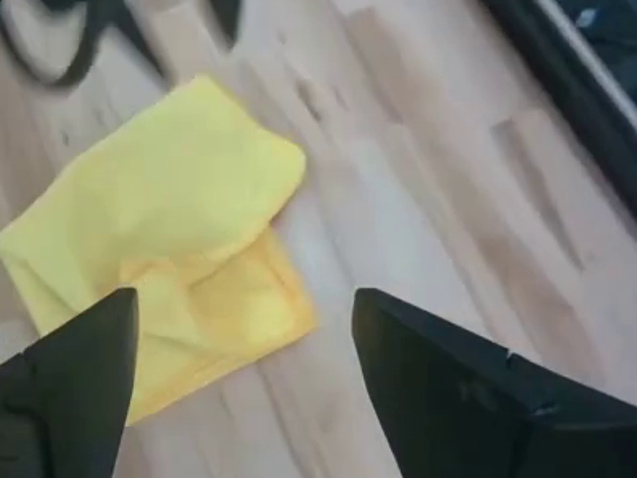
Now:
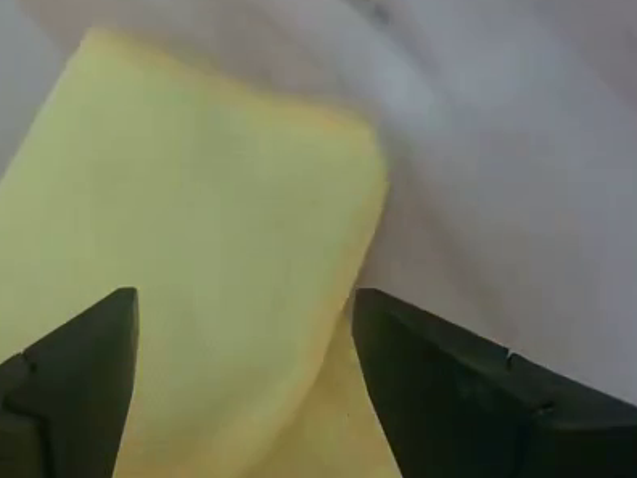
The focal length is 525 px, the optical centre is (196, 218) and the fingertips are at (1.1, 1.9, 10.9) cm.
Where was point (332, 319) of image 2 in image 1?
[268, 219]
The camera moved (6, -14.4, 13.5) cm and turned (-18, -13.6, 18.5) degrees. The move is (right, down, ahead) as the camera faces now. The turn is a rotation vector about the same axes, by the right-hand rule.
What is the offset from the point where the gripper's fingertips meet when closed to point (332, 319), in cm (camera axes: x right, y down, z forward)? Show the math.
Same point in image 1: (268, 219)
Lens distortion: small
With the camera's turn undone = (268, 219) rotated by (18, 13.6, -18.5) degrees = (376, -3)
Shift in y = -3 − 319 = -322 px
Pixels from centre = -3 − 218 = -221 px
Depth = (focal length × move down − pixels from centre × move ahead) ÷ shift = (525 × (-14.4) − (-221) × 13.5) ÷ (-322) = (-7560 − (-2983.5)) ÷ (-322) = -4576.5 ÷ (-322) = 14.2 cm
Right of the camera = (x − centre x) × depth ÷ focal length = (332 − 196) × 14.2 ÷ 525 = 3.7 cm
Down from the camera = (y − centre y) × depth ÷ focal length = (319 − 218) × 14.2 ÷ 525 = 2.7 cm
Offset = (right, down, depth) − fingertips = (3.7, 2.7, 14.2) − (1.1, 1.9, 10.9) = (2.6, 0.8, 3.3) cm
Is that point where the fingertips would close? no
